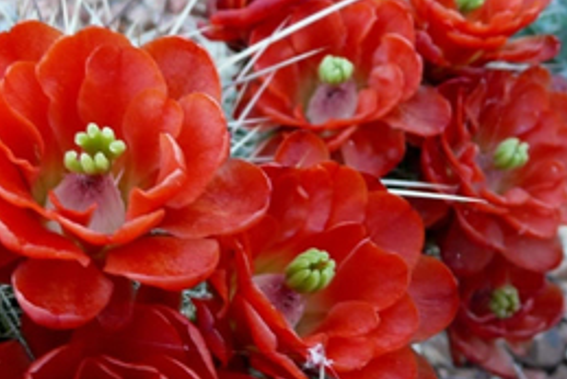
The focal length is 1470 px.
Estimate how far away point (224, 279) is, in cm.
22.8
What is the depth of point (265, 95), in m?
0.30
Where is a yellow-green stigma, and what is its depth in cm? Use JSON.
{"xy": [95, 152], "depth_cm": 22.4}
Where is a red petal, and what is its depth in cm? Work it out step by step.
Pixel: (200, 145)
Endpoints: (187, 204), (209, 97)
Size in pixels = √((209 − 187)² + (204 − 97)²) = 109 px
True size ≈ 1.6 cm
Depth = focal length × true size / size in pixels = 1470 × 1.6 / 109 = 21.6 cm
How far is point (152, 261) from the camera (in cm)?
21.2
